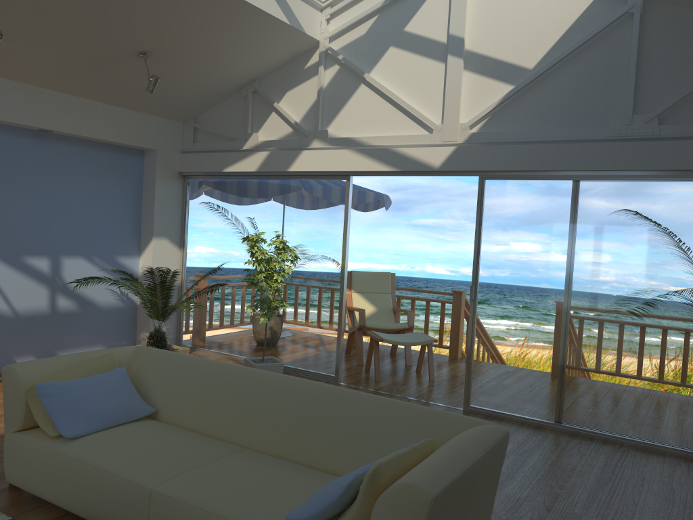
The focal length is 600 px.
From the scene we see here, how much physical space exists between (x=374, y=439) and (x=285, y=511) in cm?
56

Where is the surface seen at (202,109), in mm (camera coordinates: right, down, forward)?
(-1569, -1635, 6515)

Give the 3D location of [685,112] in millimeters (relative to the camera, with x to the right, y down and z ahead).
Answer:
(2380, -1039, 4217)

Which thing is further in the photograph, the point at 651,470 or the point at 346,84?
the point at 346,84

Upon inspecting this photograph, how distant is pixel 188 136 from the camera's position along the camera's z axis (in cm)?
668

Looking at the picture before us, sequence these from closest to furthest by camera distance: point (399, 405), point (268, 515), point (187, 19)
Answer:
point (268, 515)
point (399, 405)
point (187, 19)

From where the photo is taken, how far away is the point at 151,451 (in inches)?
110

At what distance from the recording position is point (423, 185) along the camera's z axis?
11.8 m

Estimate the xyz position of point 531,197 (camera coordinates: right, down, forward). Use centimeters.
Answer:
(146, -50, 475)

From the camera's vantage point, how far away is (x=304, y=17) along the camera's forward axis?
552 cm

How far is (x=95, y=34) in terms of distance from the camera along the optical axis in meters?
4.76

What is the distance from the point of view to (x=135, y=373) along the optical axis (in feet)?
11.6

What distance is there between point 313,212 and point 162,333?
6.00 ft

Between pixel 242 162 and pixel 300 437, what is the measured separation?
12.9 ft

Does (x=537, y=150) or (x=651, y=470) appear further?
(x=537, y=150)

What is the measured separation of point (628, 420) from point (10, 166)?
5.50 metres

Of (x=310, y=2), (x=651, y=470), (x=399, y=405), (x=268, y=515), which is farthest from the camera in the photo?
(x=310, y=2)

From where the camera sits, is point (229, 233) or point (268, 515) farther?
point (229, 233)

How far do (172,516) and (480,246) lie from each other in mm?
3341

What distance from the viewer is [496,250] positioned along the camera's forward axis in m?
4.90

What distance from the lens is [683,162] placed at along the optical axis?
4.14 m

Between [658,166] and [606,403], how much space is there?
5.79 feet

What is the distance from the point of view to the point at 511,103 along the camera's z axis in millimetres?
4851
